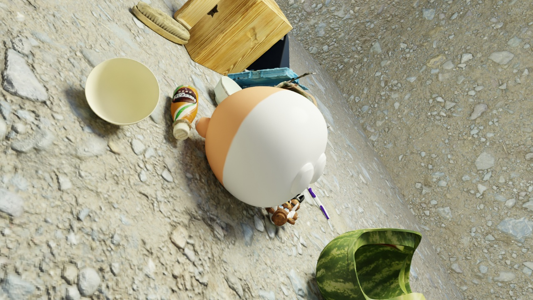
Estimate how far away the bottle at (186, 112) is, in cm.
84.1
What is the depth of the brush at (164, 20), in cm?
107.4
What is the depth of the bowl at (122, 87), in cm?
67.2
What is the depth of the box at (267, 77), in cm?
128.5
